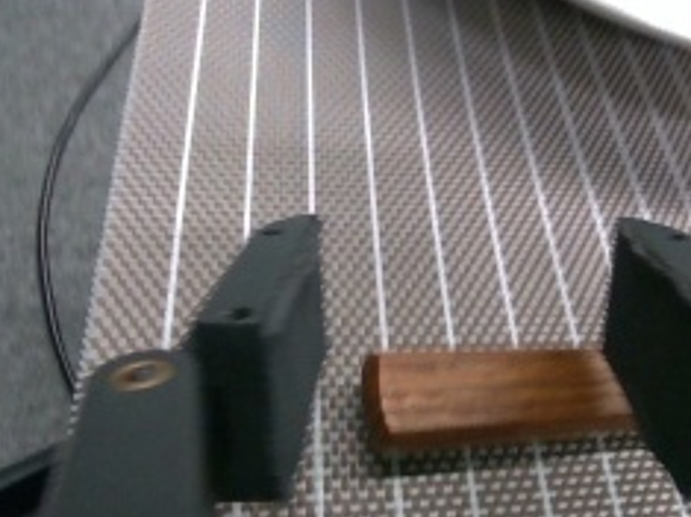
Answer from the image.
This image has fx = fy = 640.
### Please compute the straight-line distance between point (207, 274) and point (360, 333). Use mm.
30

### What is the depth value of point (345, 151)? Use mm.
142

### delta depth point (486, 51) vs point (660, 242)? Use mm.
79

### Which is closest to the camera between point (345, 403) and point (521, 13)?
point (345, 403)

### Please report the distance between the lens and point (360, 333). Use mm.
118

### Give me the depth of point (207, 274). Use mm.
122

### Estimate the real-world distance between point (660, 242) and point (521, 13). Use mm.
112

### What's the distance between point (486, 51) and point (345, 403)? Use mm.
103

